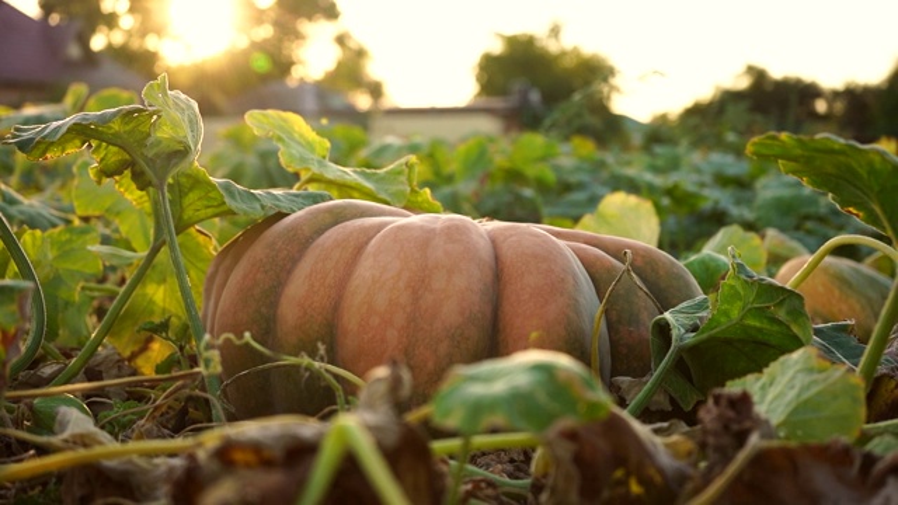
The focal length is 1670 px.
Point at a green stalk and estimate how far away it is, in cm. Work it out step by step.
Pixel: (183, 285)
Endpoints: (157, 187), (222, 420)
Size in the image = √((222 - 157)² + (420 - 187)²) = 242 px
Real size ≈ 18.8 cm
Distance = focal length · real size / size in the image = 1670 · 18.8 / 242 = 129.7 cm
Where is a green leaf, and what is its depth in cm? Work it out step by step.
Pixel: (337, 176)
Endpoints: (246, 119), (439, 211)
Size in the image = √((439 - 246)² + (211 - 119)²) = 214 px
Real size ≈ 20.4 cm
Distance = focal length · real size / size in the image = 1670 · 20.4 / 214 = 159.2 cm
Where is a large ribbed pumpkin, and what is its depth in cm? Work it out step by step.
Pixel: (423, 296)
Endpoints: (204, 305), (696, 288)
Size in the image = √((696 - 204)² + (305 - 288)²) = 492 px
Real size ≈ 38.7 cm
Distance = focal length · real size / size in the image = 1670 · 38.7 / 492 = 131.4 cm
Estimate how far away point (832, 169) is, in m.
1.153
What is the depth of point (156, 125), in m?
1.292
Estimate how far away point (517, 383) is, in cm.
87.2
